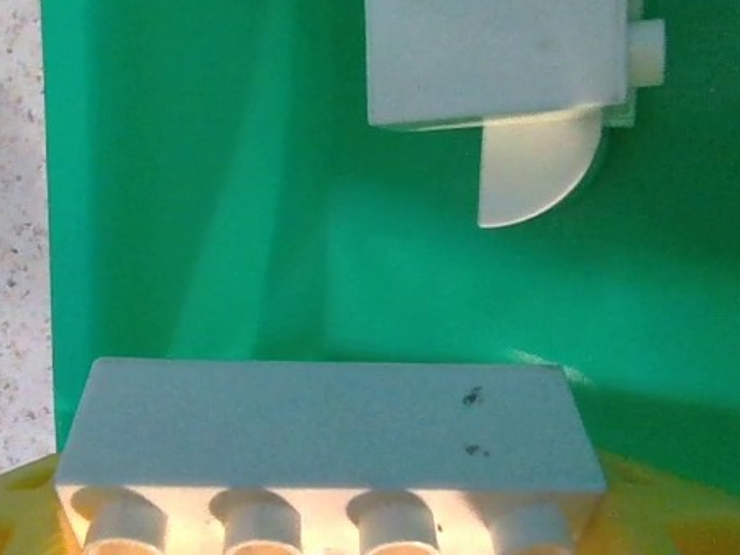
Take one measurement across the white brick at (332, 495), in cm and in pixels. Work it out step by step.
True size ≈ 6.3 cm
Endpoints: (57, 491), (597, 500)
Apparent size = √((597 - 57)² + (500 - 491)²) = 540 px
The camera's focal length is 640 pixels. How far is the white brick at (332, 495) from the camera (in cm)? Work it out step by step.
Depth = focal length · true size / apparent size = 640 · 6.3 / 540 = 7.5 cm
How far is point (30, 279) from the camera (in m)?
0.22
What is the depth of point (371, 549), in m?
0.07
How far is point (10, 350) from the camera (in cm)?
22.5
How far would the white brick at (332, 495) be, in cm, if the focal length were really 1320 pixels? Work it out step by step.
Depth = focal length · true size / apparent size = 1320 · 6.3 / 540 = 15.4 cm
